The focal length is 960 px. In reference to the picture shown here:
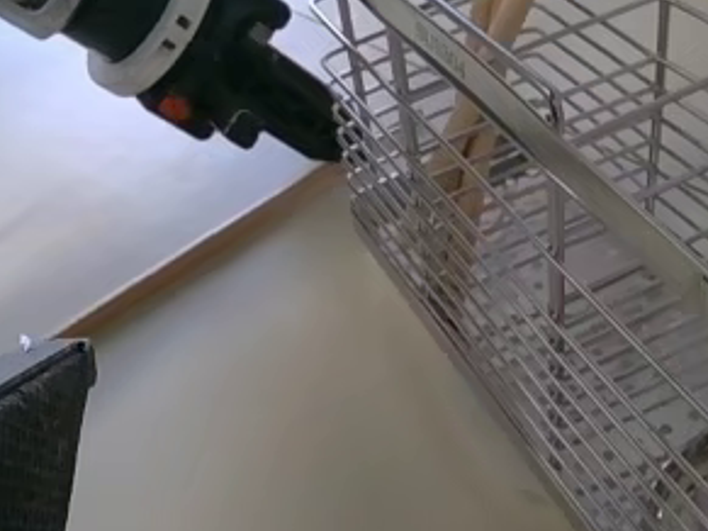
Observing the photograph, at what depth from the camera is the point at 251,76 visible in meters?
0.359

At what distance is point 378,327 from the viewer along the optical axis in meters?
0.354

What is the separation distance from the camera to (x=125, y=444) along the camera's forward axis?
1.082 feet

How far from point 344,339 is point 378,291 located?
2.6cm

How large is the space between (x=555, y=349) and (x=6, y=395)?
175 mm

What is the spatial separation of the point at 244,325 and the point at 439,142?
124 mm

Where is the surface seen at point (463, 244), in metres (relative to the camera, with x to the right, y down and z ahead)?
(0.033, -0.006, 0.299)

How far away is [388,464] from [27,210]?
22.2cm

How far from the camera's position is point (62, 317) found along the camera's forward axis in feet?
1.248

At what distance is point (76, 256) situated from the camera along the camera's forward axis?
1.332 feet

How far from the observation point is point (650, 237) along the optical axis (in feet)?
0.535

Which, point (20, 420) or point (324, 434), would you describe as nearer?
point (20, 420)

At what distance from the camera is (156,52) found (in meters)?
0.333

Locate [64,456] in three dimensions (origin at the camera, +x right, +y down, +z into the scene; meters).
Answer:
(-0.028, 0.019, 0.091)

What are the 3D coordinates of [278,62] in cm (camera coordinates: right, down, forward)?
(-2.9, -7.6, 36.2)

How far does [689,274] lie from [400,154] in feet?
0.508

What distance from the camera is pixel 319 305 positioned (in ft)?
1.199

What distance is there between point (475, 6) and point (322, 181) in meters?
0.126

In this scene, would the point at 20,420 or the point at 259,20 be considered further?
the point at 259,20

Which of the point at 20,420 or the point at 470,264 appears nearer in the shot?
the point at 20,420

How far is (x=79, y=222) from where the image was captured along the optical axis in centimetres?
42.3
